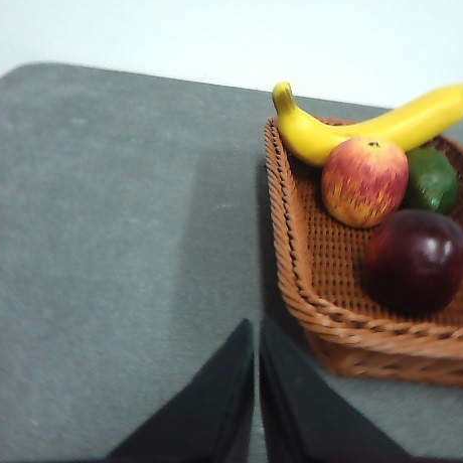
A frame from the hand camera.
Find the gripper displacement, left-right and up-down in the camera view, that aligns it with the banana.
13.9 centimeters right; 0.8 centimeters up
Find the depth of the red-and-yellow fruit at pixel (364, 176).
approx. 35.0 centimeters
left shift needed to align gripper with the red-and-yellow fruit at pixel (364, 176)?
no
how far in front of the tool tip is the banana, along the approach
approx. 31.4 centimeters
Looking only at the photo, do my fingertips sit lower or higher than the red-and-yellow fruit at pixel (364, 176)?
lower
